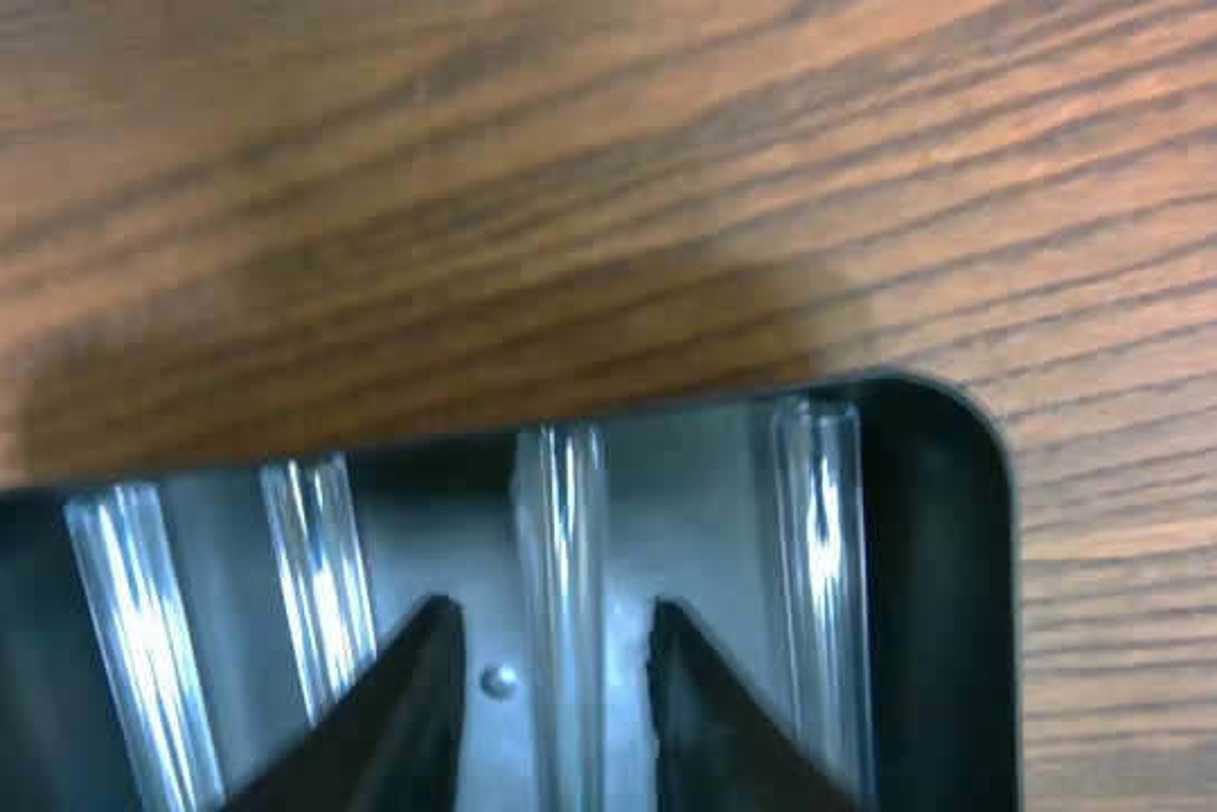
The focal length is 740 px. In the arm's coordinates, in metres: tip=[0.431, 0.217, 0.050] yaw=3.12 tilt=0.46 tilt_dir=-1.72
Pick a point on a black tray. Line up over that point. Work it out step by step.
Black tray: at (938, 589)
Where the gripper would land: (563, 508)
Gap right in the image ≈ 0.070 m
Gap up in the image ≈ -0.011 m
Image right, in the arm's axes = (cos(yaw), sin(yaw)) = (cos(3.12), sin(3.12)) = (-1.000, 0.022)
Image up, in the arm's axes = (-sin(yaw), cos(yaw)) = (-0.022, -1.000)
Move = gap right × image right + gap up × image up = 0.070 × (-1.000, 0.022) + (-0.011) × (-0.022, -1.000) = (-0.070, 0.013) m
Target = tip + move = (0.431, 0.217) + (-0.070, 0.013) = (0.361, 0.230) m
Distance to move = √((-0.070)² + 0.013²) = 0.071 m
Lined up already (within 0.02 m)? 0.071 ≥ 0.02, so no
